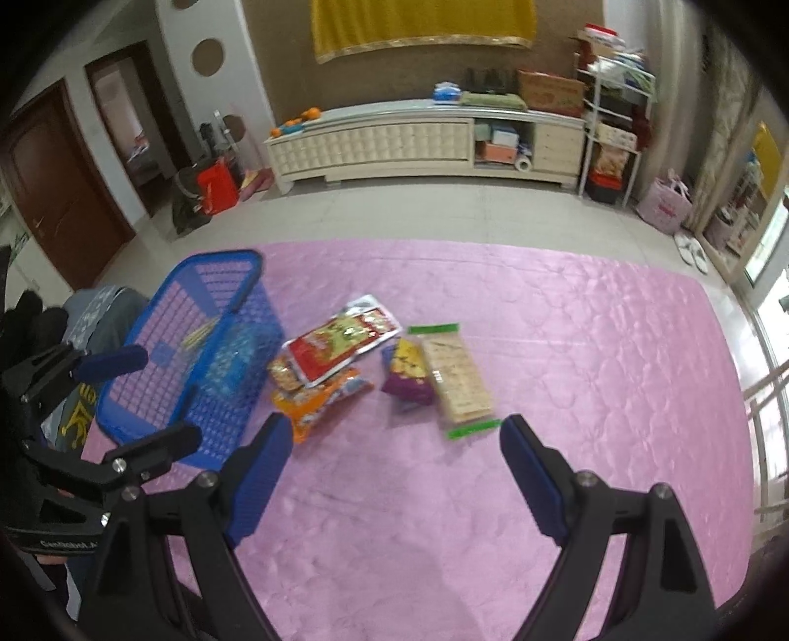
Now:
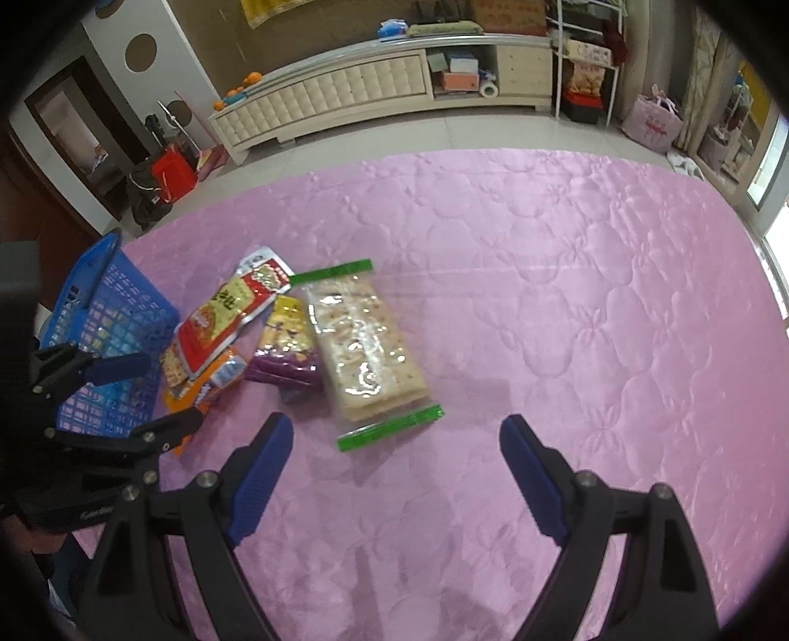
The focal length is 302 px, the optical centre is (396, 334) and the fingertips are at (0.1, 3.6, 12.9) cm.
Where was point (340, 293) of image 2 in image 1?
[443, 344]
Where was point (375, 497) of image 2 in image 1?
[458, 473]
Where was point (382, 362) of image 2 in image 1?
[470, 390]
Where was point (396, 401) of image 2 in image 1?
[478, 413]
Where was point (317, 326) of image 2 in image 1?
[432, 363]
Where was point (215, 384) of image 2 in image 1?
[343, 393]
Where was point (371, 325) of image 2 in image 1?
[463, 367]
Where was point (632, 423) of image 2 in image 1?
[611, 439]
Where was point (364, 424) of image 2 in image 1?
[460, 426]
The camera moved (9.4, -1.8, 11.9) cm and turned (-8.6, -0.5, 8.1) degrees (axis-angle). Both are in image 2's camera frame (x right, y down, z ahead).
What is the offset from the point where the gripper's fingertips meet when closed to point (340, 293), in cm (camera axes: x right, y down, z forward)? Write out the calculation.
In image 1: (443, 344)
Lens distortion: small
Corrected for the turn = (443, 344) rotated by (8.6, 0.5, -8.1) degrees = (444, 292)
Disparity in x = 444 - 340 = 104 px
Pixels from centre = 444 - 396 = 48 px
Depth = (focal length · move right - pixels from centre · move ahead) / disparity = (302 · 9.4 - 48 · 11.9) / 104 = (2838.8 - 571.2) / 104 = 2267.6 / 104 = 21.8 cm
Right of the camera = (x - centre x) · depth / focal length = (340 - 396) · 21.8 / 302 = -4.0 cm
Down from the camera = (y - centre y) · depth / focal length = (293 - 334) · 21.8 / 302 = -3.0 cm
From the fingertips = (right, down, depth) - fingertips = (-4.0, -3.0, 21.8) - (0.1, 3.6, 12.9) = (-4.1, -6.6, 8.9) cm
Between the fingers? no
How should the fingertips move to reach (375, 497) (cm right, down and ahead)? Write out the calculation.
In image 1: (458, 473)
Lens distortion: too large to triangulate
Depth ≈ 17.0 cm
Right of the camera ≈ -1.3 cm
Down from the camera ≈ 10.2 cm
From the fingertips = (right, down, depth) - fingertips = (-1.3, 10.2, 17.0) - (0.1, 3.6, 12.9) = (-1.4, 6.6, 4.1) cm
Between the fingers? no
